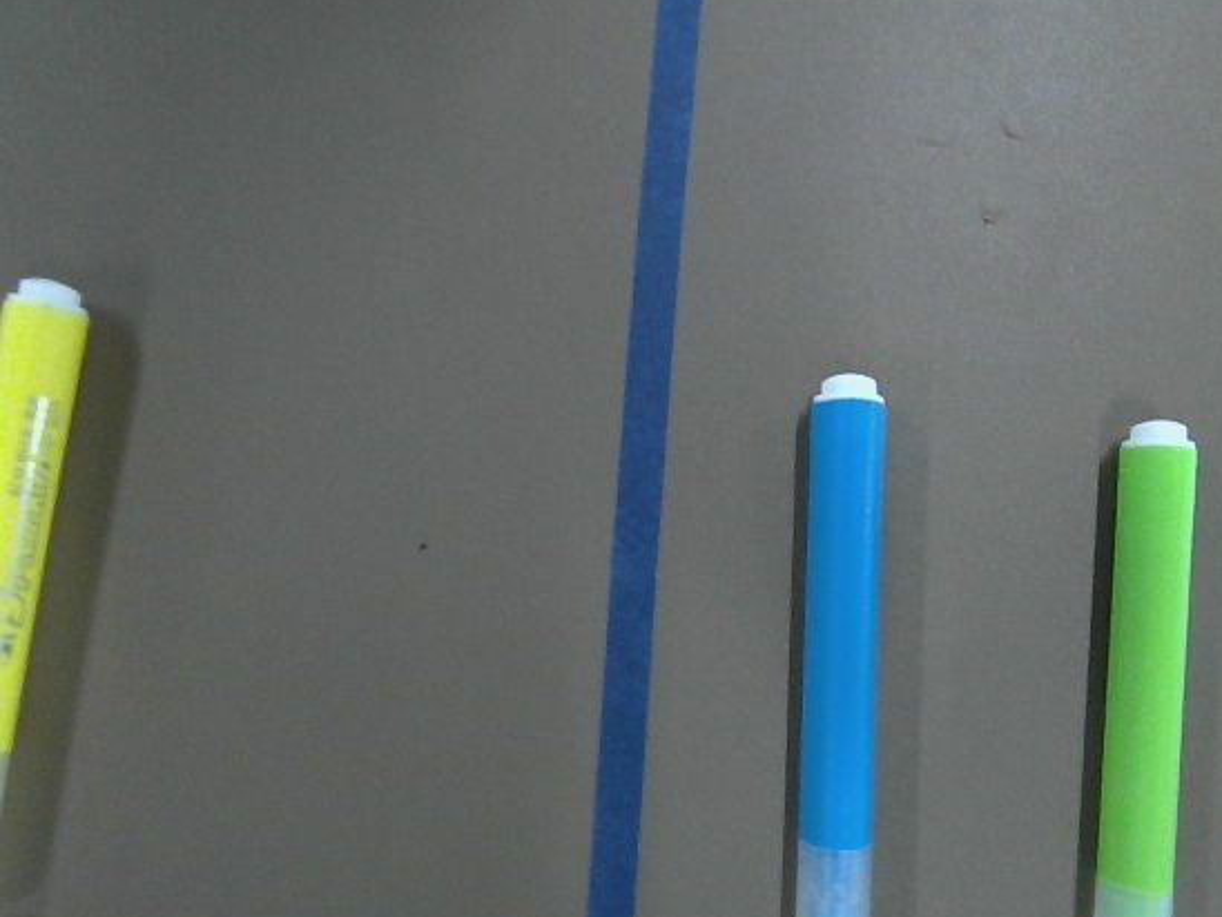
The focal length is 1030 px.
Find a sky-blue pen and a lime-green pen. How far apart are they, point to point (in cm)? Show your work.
Sky-blue pen: pixel (850, 413), depth ≈ 21.4 cm
Lime-green pen: pixel (1156, 454), depth ≈ 21.6 cm
Difference in the image plane ≈ 6.5 cm
Depth difference = 21.6 - 21.4 = 0.2 cm
Distance = √(difference in the image plane² + depth difference²) = √(6.5² + 0.2²) = 6.5 cm
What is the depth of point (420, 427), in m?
0.224
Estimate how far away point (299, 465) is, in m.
0.223
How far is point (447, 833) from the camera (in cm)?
21.6
